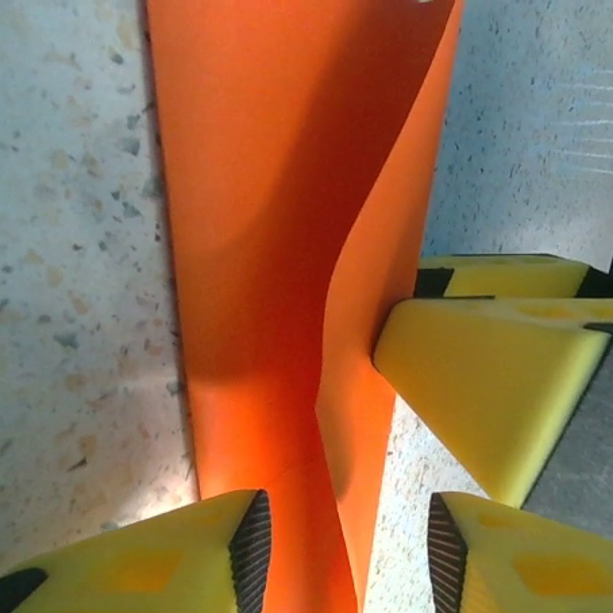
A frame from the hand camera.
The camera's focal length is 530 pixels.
Operator: The orange sheet at pixel (x=301, y=107) is the target. How far do I shift sideways and vertically to align?
Robot: 0.9 cm to the left, 6.4 cm up
Operator: How far forward until the jaws are level with the orange sheet at pixel (x=301, y=107)?
Robot: Approx. 3.6 cm
